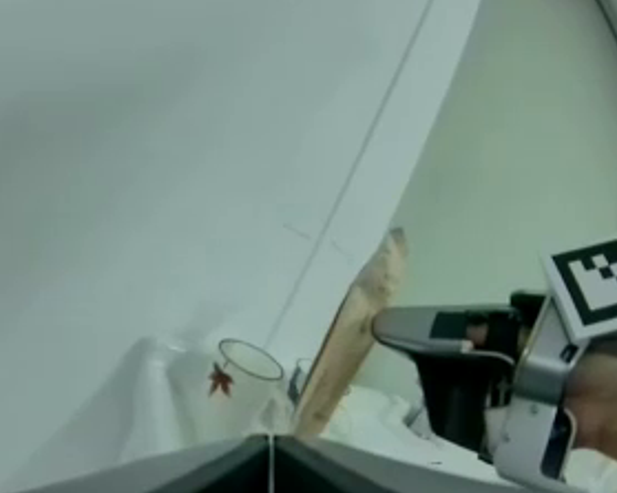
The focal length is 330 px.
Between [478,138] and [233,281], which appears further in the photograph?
[478,138]

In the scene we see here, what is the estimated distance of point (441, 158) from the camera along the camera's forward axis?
0.718 meters

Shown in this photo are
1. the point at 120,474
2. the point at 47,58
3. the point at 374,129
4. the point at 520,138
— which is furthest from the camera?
the point at 520,138

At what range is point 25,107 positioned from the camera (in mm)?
280

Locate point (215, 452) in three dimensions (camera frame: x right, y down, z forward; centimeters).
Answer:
(-2.7, 6.1, 8.6)

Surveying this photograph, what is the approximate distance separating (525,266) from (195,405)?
1025mm

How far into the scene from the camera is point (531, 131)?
2.822 ft

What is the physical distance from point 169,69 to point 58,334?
0.343 m

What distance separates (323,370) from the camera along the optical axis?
0.245m

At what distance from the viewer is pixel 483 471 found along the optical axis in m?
0.602

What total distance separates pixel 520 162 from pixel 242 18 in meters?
0.830

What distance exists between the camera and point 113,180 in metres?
0.336

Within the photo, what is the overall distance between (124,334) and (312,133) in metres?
0.351

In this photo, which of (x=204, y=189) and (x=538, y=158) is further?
(x=538, y=158)

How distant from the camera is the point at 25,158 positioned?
0.289 meters

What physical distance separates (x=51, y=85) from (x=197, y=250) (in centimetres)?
25.7

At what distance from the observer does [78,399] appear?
349 mm

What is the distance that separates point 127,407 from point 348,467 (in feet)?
1.381

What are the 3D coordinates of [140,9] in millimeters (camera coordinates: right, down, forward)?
(-184, -276, 313)

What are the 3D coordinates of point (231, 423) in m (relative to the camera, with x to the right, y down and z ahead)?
(-0.077, 0.182, 0.307)

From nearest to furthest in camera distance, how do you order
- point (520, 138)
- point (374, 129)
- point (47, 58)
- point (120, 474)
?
point (120, 474) → point (47, 58) → point (374, 129) → point (520, 138)

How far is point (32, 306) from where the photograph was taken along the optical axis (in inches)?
12.33

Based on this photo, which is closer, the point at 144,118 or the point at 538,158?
the point at 144,118
